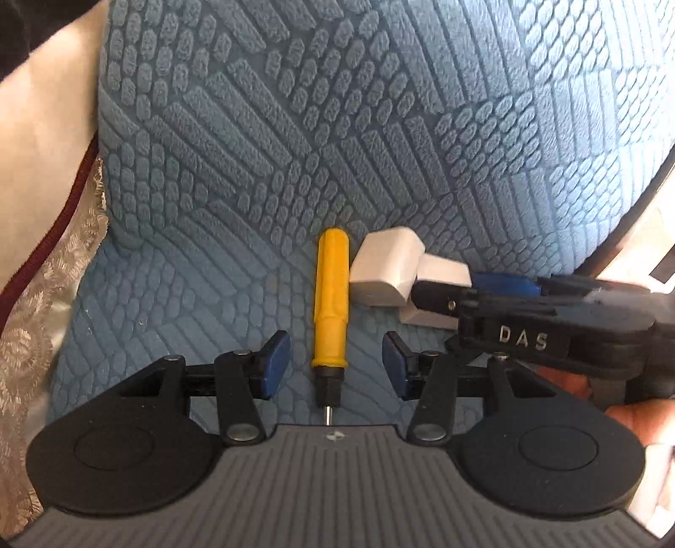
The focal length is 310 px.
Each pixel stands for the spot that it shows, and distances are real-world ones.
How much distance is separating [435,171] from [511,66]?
7.7 cm

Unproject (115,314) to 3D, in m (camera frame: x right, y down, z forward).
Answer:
(-0.126, 0.026, 0.147)

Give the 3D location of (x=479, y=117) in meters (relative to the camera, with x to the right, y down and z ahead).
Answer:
(0.074, -0.079, 0.140)

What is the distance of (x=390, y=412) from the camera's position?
177mm

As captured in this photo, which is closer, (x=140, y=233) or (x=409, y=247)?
(x=140, y=233)

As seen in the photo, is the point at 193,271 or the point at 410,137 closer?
the point at 410,137

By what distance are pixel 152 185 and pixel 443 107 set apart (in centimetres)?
15.5

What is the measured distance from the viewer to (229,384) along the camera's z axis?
80mm

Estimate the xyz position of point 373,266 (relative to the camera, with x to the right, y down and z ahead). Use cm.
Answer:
(2.2, -0.2, 19.8)

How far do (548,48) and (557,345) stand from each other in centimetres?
14.1

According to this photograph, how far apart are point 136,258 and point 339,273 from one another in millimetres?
129

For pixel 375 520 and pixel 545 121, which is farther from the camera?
pixel 545 121

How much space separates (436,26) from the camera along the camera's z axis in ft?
0.34

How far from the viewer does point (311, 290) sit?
0.21 meters

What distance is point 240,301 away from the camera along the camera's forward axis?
18.5 cm

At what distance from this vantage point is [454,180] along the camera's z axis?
0.18 m

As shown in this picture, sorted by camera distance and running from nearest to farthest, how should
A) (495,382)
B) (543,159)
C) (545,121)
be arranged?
(495,382) < (545,121) < (543,159)

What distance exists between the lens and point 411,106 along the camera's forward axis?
0.452ft

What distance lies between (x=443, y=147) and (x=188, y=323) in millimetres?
171

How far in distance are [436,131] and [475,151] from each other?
28mm

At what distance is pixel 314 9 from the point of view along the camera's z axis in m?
0.10

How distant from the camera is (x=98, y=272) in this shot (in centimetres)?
15.1

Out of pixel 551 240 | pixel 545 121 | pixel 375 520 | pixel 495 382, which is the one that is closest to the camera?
pixel 375 520
